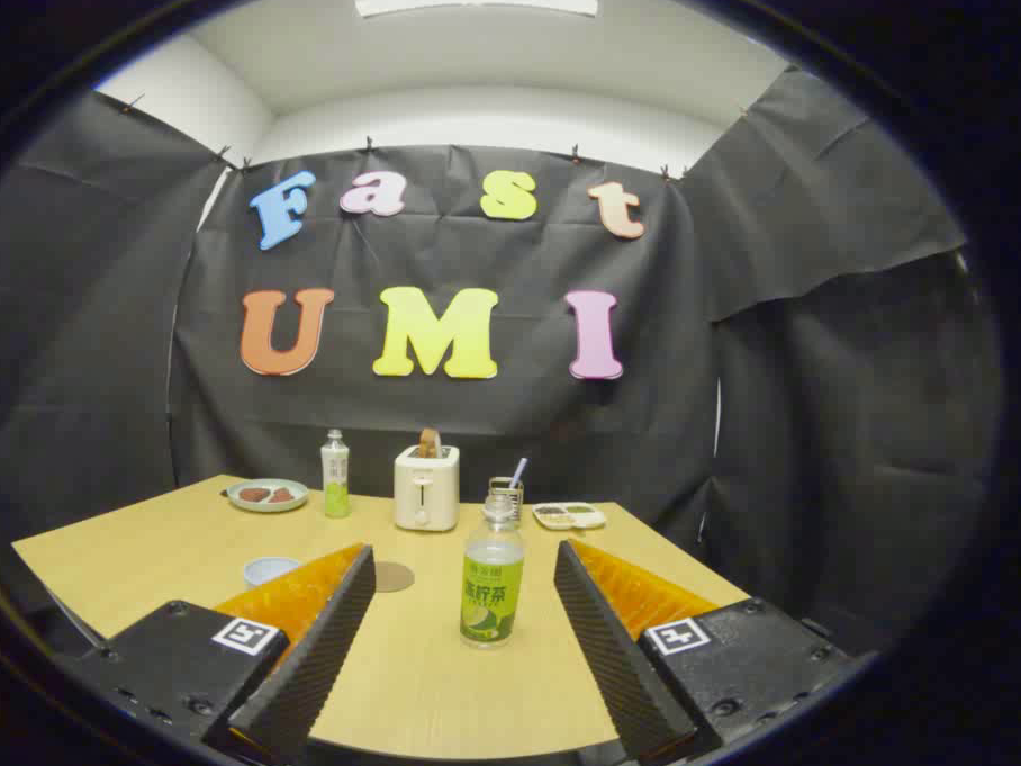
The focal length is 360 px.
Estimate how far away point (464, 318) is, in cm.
95.5
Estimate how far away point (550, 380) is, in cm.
94.1
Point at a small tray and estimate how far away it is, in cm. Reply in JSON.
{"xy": [569, 515], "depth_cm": 74.4}
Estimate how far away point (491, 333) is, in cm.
95.3
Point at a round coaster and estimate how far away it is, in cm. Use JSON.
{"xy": [392, 576], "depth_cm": 47.2}
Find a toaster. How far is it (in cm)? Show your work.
Pixel: (426, 487)
Opposite edges: (394, 487), (458, 489)
Apparent size = √((458 - 394)² + (489 - 487)²) = 64 px
Physical size ≈ 12.5 cm
Distance from the camera = focal length · physical size / apparent size = 360 · 12.5 / 64 = 70.3 cm
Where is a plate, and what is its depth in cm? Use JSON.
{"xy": [268, 495], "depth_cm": 73.8}
